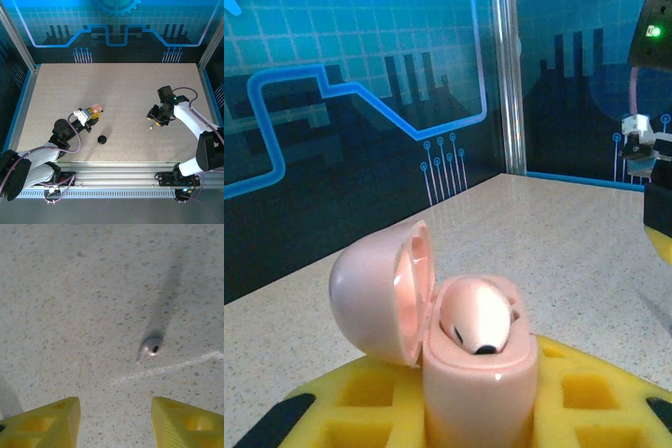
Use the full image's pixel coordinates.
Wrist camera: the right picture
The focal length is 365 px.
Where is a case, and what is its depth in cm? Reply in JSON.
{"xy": [479, 378], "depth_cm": 5.4}
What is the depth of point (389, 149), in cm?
67.2
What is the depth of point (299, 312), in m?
0.472
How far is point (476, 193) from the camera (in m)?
0.806
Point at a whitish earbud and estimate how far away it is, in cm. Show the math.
Location: (476, 317)
Edge pixels: (440, 308), (511, 323)
Apparent size = √((511 - 440)² + (323 - 308)²) = 73 px
Real size ≈ 1.3 cm
Depth = focal length × real size / apparent size = 365 × 1.3 / 73 = 6.5 cm
